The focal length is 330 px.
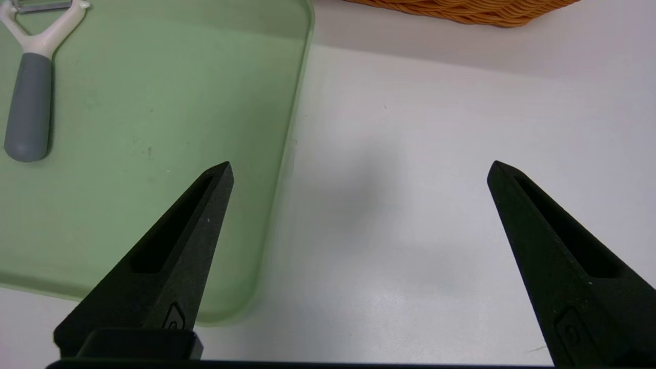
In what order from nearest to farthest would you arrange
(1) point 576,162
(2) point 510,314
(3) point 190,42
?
1. (2) point 510,314
2. (1) point 576,162
3. (3) point 190,42

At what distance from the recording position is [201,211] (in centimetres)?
9.0

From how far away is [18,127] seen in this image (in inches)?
9.48

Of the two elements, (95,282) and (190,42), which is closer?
(95,282)

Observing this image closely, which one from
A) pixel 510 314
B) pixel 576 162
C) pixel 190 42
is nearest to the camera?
pixel 510 314

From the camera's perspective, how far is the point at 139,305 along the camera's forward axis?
0.210 ft

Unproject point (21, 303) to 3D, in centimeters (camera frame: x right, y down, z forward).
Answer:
(-22.2, 8.3, 23.7)

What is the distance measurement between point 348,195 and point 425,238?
2.51 inches

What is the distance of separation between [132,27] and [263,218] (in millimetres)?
198

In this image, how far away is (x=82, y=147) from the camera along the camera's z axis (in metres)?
0.26

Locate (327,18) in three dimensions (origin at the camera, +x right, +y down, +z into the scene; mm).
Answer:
(-3, -142, 279)

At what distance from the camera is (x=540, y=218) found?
87mm

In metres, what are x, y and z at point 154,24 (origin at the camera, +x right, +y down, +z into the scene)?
(-0.148, -0.137, 0.277)

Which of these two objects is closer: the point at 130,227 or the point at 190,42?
the point at 130,227

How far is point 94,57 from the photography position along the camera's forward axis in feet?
0.89

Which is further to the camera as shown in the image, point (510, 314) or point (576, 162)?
point (576, 162)

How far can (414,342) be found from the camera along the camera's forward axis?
228mm

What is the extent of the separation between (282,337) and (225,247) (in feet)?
0.25

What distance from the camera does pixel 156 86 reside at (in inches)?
10.50

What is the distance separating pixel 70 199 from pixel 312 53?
0.22m

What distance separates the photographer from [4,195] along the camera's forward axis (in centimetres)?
25.1

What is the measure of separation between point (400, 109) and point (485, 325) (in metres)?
0.17

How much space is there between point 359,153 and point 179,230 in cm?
18.3
